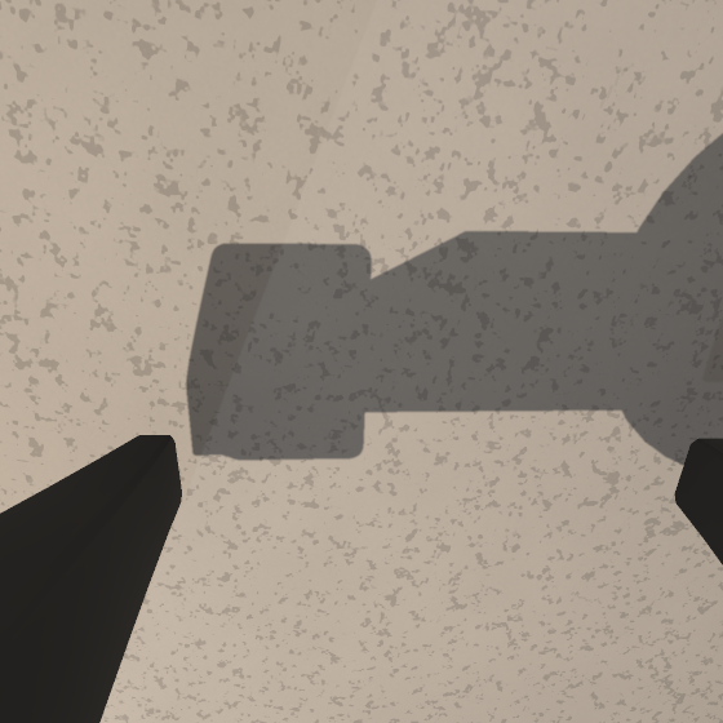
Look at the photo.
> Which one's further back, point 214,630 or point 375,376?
point 214,630
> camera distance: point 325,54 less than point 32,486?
Yes.
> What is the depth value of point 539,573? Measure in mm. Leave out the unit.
136
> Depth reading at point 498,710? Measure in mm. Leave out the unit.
155
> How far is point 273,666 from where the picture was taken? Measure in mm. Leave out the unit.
144
